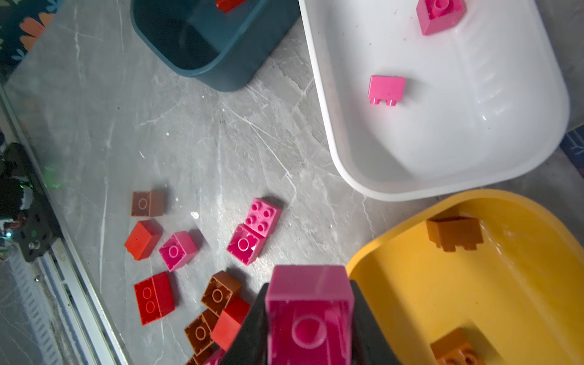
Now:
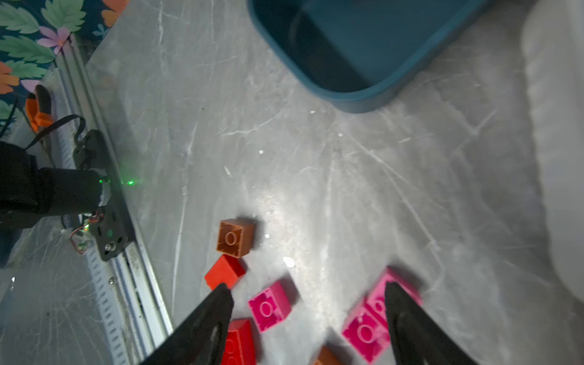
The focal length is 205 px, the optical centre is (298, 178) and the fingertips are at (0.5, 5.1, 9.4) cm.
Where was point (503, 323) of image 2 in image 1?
[331, 214]
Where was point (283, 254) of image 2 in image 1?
[190, 210]
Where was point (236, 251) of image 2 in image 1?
[147, 212]
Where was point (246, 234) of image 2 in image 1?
[155, 198]
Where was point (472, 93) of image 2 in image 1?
[300, 69]
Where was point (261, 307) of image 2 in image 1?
[169, 251]
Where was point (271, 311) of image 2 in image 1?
[177, 252]
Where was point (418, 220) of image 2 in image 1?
[277, 159]
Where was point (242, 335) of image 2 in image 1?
[157, 281]
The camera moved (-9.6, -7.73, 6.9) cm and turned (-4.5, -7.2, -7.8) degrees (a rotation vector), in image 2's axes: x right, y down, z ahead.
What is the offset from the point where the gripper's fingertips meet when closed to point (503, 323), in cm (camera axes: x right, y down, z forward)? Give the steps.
Same point in image 1: (331, 214)
Lens distortion: small
Corrected for the turn = (331, 214) rotated by (4.5, 7.2, 7.8) degrees = (353, 204)
Disparity in x = 353 - 503 = -150 px
Pixels from centre = 353 - 298 = 55 px
Depth = (focal length × move right - pixels from centre × move ahead) / disparity = (205 × (-9.6) - 55 × 6.9) / (-150) = (-1968 - 379.5) / (-150) = -2347.5 / (-150) = 15.7 cm
Right of the camera ≈ 15.7 cm
Down from the camera ≈ 10.5 cm
From the fingertips = (right, down, depth) - fingertips = (15.7, 10.5, 15.7) - (0.5, 5.1, 9.4) = (15.2, 5.4, 6.3) cm
Between the fingers? no
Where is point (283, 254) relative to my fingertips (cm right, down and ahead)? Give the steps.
Same point in image 1: (190, 210)
Lens distortion: small
Corrected for the turn = (190, 210) rotated by (4.5, 7.2, 7.8) degrees = (220, 180)
Disparity in y = 180 - 254 = -74 px
Pixels from centre = 180 - 178 = 2 px
Depth = (focal length × move down - pixels from centre × move ahead) / disparity = (205 × (-7.73) - 2 × 6.9) / (-74) = (-1584.65 - 13.8) / (-74) = -1598.45 / (-74) = 21.6 cm
Right of the camera ≈ -1.6 cm
Down from the camera ≈ 7.5 cm
From the fingertips = (right, down, depth) - fingertips = (-1.6, 7.5, 21.6) - (0.5, 5.1, 9.4) = (-2.1, 2.4, 12.2) cm
Between the fingers? no
